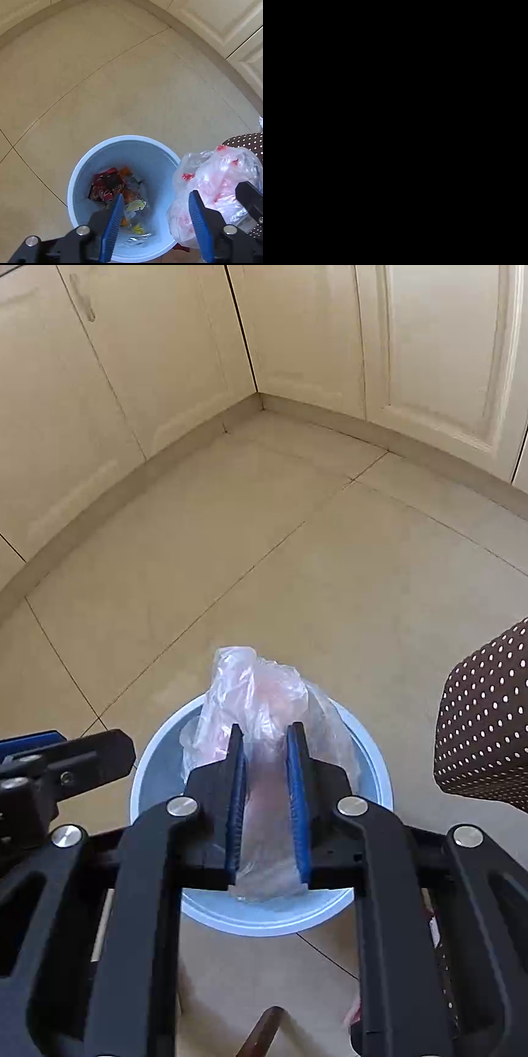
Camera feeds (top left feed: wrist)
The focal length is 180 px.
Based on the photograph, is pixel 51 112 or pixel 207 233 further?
pixel 51 112

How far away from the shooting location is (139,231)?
1.395ft

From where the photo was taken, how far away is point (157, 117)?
0.675m

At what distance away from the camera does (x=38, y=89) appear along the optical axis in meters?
0.608

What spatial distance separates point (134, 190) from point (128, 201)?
0.198 feet

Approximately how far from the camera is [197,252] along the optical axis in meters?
0.528

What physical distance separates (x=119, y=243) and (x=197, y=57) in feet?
2.942

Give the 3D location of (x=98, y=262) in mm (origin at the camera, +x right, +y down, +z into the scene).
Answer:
(-16, 55, 61)

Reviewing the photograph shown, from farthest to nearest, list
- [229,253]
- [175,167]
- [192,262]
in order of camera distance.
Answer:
[192,262]
[175,167]
[229,253]

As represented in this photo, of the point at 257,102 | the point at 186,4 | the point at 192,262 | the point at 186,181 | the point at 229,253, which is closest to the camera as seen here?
the point at 229,253

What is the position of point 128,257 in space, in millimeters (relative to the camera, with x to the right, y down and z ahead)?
(-13, 230, 270)

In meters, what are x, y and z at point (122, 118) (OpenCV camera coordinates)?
(-0.032, -0.047, 0.644)

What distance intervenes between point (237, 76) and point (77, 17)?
0.892 metres

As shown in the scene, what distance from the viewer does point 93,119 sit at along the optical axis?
2.028 ft

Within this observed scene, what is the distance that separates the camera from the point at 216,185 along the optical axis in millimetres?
126

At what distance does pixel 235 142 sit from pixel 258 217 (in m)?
0.244

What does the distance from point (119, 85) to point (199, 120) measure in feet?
1.177

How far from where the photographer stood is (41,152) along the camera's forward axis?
1.783 feet

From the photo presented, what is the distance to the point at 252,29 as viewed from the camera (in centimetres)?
55.5

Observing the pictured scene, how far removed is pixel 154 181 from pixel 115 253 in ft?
0.809

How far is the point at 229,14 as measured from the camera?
0.588 meters

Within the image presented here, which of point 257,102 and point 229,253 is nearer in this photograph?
point 229,253

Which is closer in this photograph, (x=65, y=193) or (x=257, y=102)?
(x=65, y=193)
